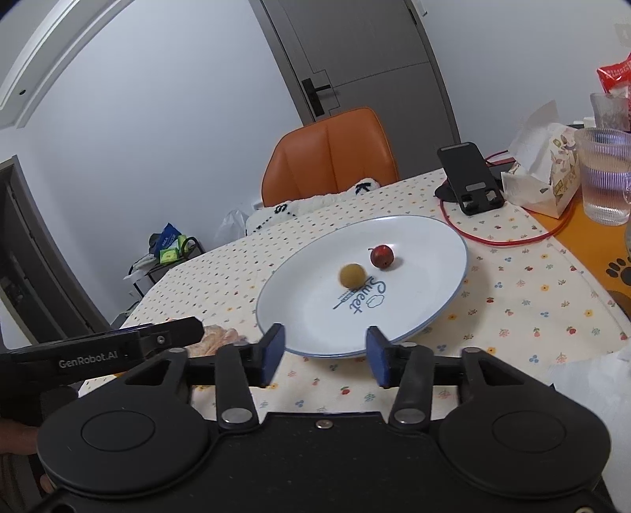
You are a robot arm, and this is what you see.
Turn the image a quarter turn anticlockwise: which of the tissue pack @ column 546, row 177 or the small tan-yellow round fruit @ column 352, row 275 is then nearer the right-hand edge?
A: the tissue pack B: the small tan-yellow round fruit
B
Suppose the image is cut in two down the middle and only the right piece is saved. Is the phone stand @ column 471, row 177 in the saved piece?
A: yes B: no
A
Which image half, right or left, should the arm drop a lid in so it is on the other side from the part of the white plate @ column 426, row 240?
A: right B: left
B
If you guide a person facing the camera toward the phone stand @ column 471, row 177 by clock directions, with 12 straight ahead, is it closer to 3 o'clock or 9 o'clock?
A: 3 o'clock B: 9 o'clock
B
